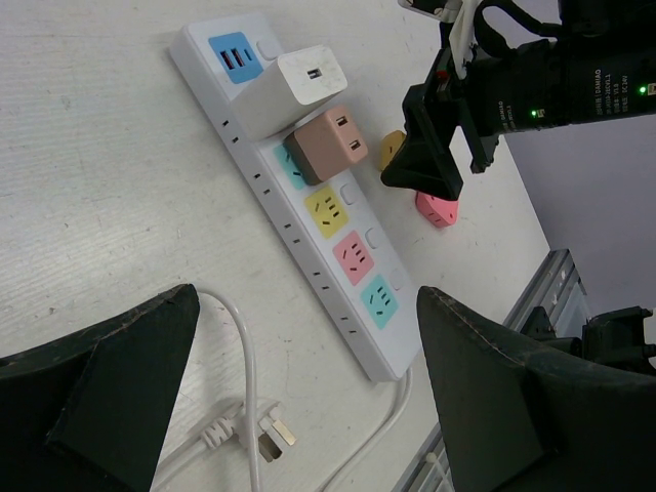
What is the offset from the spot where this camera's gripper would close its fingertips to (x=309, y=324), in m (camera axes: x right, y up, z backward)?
(-0.003, -0.040, -0.159)

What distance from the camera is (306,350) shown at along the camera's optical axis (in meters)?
0.302

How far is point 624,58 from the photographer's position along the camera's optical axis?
0.231 metres

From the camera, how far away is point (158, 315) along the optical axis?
0.116 metres

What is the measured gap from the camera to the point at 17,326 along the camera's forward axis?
0.193 meters

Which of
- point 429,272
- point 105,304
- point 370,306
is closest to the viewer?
point 105,304

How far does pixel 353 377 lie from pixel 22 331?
0.740 feet

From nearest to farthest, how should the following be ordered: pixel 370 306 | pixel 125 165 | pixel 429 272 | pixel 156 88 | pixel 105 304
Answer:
pixel 105 304, pixel 125 165, pixel 156 88, pixel 370 306, pixel 429 272

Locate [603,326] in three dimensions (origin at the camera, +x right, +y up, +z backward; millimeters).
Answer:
(316, -86, -444)

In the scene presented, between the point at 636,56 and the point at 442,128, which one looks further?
the point at 442,128

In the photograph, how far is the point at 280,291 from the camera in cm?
29.8

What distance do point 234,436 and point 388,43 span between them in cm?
45.2

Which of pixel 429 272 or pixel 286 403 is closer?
pixel 286 403

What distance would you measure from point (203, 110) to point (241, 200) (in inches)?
2.76

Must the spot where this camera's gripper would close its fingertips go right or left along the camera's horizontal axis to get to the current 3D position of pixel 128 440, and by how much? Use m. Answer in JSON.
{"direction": "left", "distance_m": 0.042}

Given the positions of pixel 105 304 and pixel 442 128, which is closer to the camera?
pixel 105 304

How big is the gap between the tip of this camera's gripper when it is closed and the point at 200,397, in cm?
13.6

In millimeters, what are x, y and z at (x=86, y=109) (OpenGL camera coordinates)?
(-138, 83, -236)

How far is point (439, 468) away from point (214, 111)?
36.6cm

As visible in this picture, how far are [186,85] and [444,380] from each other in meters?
0.263

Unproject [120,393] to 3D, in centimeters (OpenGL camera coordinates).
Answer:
(-4.7, -3.4, -9.5)

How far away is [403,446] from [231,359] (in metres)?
0.183

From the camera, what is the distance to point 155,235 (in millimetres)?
247

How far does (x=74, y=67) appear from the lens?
0.237 meters

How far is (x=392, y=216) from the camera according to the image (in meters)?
0.407

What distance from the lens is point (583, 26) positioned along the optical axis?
0.228m

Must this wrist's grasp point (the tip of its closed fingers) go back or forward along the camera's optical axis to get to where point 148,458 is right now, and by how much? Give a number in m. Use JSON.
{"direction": "back", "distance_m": 0.040}
